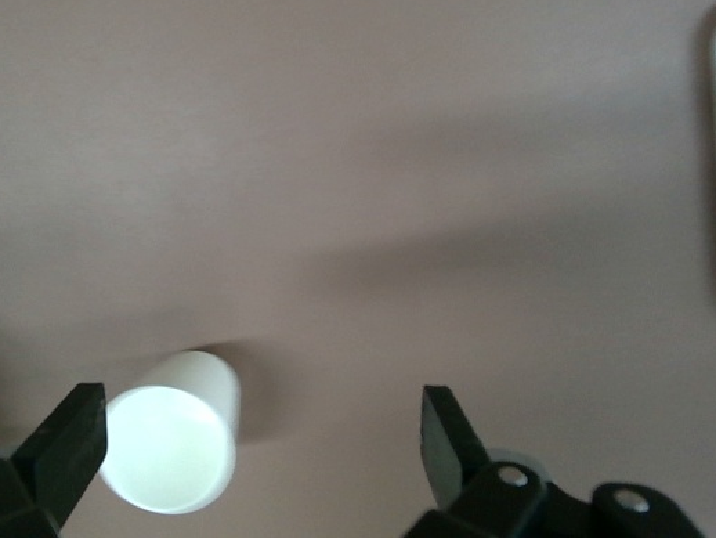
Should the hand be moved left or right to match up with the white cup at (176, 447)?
Left

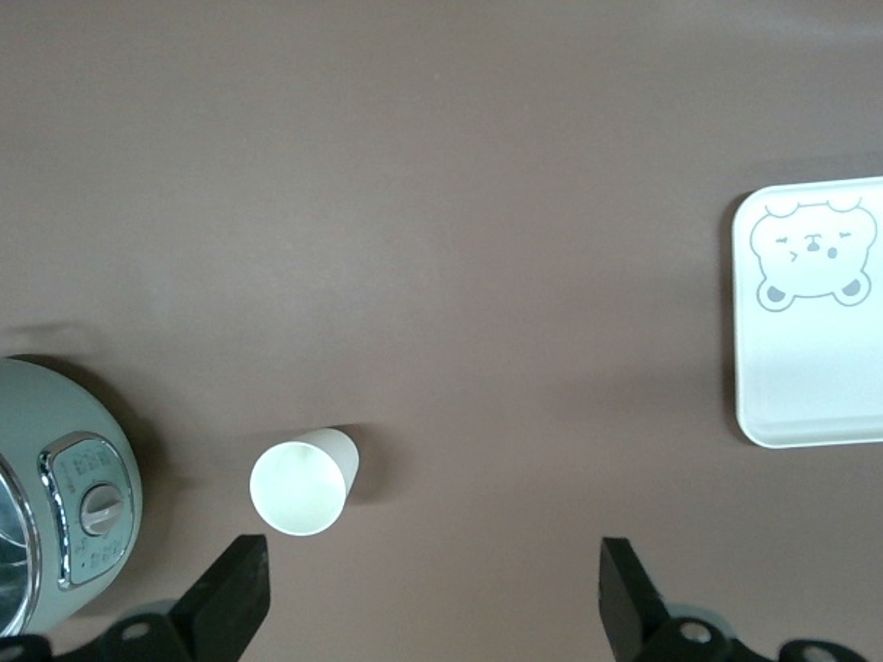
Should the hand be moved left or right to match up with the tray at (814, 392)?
Right

